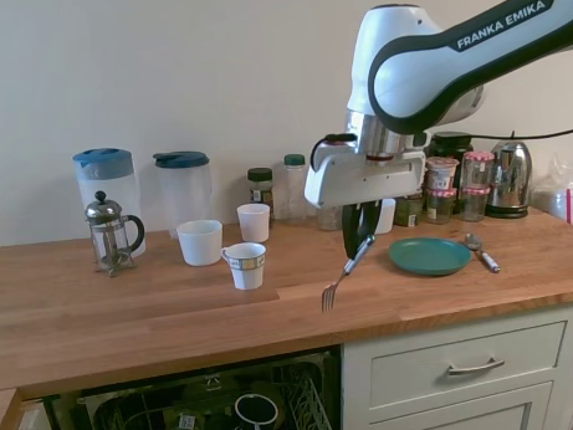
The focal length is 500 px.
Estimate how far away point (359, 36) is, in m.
0.629
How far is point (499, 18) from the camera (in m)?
0.462
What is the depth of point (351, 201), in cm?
72.3
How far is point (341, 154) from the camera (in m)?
0.663
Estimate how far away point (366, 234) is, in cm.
77.0
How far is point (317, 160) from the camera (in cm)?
66.2
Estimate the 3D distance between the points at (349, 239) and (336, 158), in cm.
14.9
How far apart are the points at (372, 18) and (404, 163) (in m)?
0.207
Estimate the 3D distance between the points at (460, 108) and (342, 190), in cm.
19.2
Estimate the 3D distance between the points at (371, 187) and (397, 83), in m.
0.214
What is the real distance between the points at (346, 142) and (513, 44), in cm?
26.3
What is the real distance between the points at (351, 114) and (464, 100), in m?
0.159
